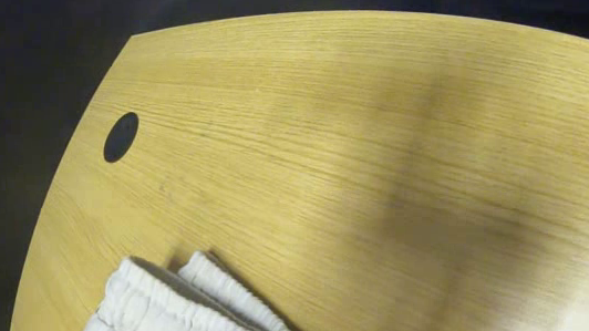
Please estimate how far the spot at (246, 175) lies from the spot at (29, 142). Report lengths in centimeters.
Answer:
38.8
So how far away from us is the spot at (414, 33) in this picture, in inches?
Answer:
7.9
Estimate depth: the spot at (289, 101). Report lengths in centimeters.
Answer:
22.7
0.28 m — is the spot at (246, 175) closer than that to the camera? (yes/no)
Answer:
Yes
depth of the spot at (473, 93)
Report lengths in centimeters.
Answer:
16.3
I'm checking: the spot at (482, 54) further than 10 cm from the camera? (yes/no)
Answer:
Yes
